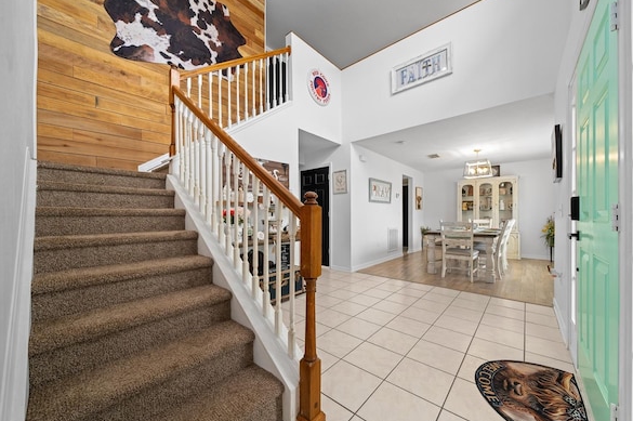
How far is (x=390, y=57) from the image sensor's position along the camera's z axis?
13.3 feet

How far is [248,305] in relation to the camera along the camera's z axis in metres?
1.50

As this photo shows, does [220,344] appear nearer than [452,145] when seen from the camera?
Yes

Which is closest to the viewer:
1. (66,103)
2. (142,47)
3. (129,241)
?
(129,241)

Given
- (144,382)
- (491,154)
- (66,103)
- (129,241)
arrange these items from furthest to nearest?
1. (491,154)
2. (66,103)
3. (129,241)
4. (144,382)

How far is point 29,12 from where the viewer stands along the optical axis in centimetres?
134

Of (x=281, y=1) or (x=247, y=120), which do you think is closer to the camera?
(x=247, y=120)

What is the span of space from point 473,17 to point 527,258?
5.19 metres

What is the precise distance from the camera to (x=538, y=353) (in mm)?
1841

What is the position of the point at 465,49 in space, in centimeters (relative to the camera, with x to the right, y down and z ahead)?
(195, -209, 333)

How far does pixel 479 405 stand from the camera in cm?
136

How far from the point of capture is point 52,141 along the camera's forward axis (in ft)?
8.46

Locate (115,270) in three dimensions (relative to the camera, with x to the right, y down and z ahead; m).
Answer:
(-1.05, 0.31, 1.36)

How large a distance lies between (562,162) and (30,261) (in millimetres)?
3506

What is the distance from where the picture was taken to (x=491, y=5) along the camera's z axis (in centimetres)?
312

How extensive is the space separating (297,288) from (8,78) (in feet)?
9.68

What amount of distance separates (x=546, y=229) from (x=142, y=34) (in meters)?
7.68

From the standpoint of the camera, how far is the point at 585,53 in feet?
4.78

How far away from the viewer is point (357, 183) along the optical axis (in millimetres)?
4792

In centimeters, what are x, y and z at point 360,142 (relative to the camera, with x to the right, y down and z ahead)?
(81, -122, 461)

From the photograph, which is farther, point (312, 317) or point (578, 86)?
point (578, 86)

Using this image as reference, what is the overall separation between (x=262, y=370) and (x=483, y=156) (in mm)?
5957

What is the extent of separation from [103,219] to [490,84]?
413 centimetres
